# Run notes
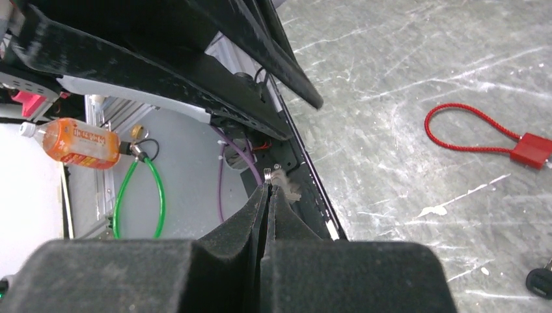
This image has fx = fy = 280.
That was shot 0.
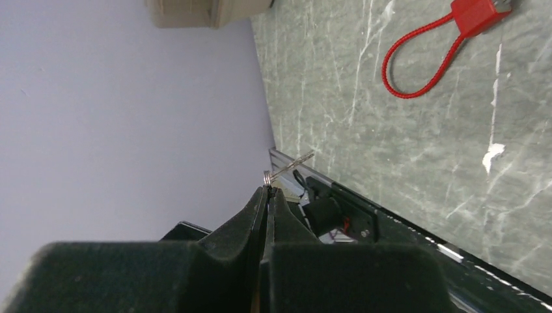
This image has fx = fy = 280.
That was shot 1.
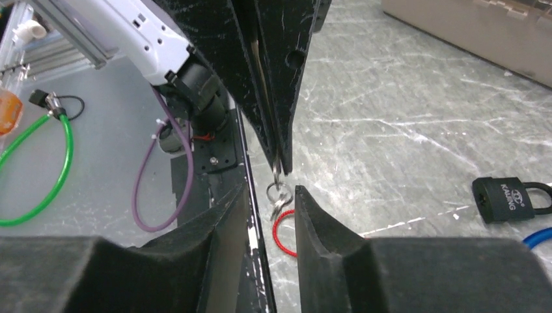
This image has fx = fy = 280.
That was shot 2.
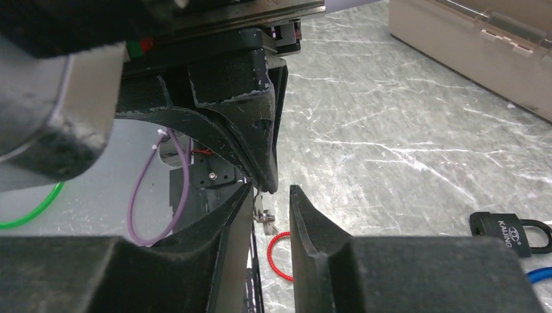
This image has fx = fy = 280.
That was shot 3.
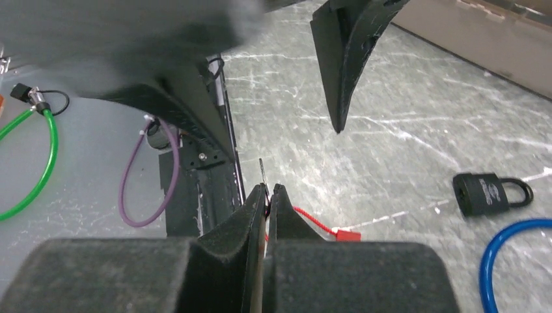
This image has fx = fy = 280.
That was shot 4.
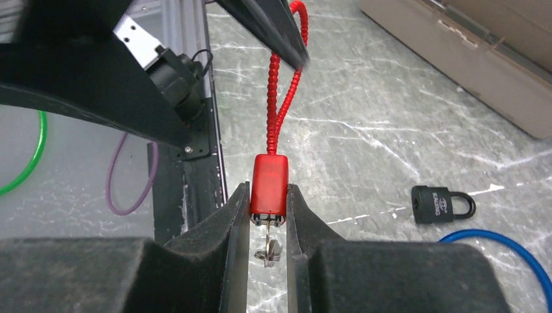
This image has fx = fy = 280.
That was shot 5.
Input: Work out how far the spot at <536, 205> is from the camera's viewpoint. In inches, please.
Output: 16.7
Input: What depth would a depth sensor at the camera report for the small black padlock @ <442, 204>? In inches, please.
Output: 16.2
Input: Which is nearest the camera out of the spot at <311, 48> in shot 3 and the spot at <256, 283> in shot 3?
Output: spot at <256, 283> in shot 3
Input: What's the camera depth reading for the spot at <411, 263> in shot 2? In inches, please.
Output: 1.2
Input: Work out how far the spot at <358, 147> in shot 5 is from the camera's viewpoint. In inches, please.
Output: 18.8
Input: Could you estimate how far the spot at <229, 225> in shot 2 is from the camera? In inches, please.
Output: 3.9
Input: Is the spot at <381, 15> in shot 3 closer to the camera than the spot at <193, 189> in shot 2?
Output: No.
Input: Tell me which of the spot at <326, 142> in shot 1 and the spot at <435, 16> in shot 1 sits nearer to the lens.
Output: spot at <435, 16> in shot 1
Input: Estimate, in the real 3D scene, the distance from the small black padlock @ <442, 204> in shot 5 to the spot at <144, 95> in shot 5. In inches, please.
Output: 16.4
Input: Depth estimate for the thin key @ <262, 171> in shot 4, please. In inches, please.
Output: 17.6
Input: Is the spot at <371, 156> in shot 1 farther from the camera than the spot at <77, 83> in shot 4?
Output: Yes.
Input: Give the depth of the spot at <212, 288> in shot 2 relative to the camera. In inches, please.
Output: 3.0
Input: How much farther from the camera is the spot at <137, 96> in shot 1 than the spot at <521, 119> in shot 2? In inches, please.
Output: 7.4
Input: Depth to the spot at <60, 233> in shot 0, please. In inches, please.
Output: 91.5
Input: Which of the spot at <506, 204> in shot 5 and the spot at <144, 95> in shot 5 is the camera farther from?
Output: spot at <506, 204> in shot 5
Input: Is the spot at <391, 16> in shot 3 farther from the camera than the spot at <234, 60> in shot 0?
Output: No.
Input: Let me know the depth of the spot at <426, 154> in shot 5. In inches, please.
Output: 18.2
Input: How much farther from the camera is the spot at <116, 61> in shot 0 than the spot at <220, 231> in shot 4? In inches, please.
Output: 1.3
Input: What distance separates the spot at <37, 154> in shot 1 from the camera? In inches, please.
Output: 21.4
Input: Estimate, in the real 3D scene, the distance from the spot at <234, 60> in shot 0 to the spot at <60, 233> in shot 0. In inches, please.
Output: 101.2
